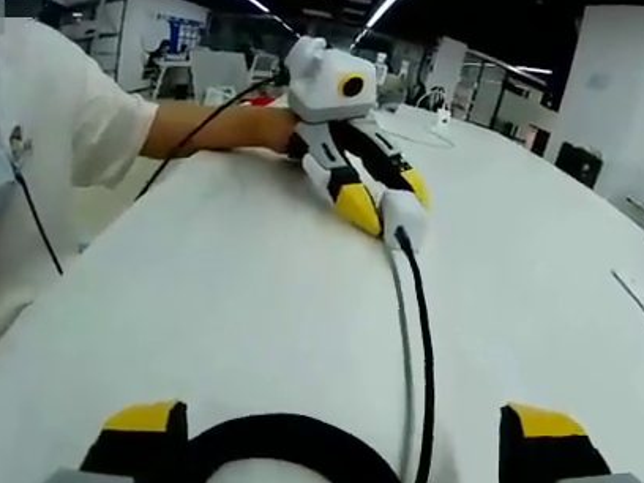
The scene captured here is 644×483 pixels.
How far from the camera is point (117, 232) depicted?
22.3cm

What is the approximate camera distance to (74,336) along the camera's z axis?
0.135 metres

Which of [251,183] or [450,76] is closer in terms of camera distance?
[251,183]

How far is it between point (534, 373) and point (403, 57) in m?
6.851

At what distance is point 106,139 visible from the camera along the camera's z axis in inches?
13.37

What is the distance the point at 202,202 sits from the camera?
0.934ft

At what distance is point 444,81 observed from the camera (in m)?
5.723

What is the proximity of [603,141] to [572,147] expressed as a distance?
0.333m

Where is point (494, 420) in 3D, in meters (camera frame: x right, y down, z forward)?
(0.087, 0.090, 0.134)

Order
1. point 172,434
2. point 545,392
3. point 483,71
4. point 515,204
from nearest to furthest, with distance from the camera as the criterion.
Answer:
point 172,434 < point 545,392 < point 515,204 < point 483,71

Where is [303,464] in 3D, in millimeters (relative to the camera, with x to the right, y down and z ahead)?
(-8, 83, 104)

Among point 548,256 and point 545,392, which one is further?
point 548,256

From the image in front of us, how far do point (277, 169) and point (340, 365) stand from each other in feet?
0.923

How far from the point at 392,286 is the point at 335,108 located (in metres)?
0.183

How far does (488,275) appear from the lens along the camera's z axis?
0.260 m

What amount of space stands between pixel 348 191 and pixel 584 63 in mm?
3669

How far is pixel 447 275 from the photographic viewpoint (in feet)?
0.812

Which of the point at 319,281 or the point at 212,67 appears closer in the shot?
the point at 319,281

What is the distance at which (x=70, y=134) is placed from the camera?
0.292m

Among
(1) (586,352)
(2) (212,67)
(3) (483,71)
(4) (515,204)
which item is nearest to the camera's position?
(1) (586,352)

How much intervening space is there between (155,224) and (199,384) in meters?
0.154

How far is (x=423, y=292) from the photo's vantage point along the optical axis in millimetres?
223

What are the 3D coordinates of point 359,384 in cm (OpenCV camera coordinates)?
(1.7, 6.8, 14.8)
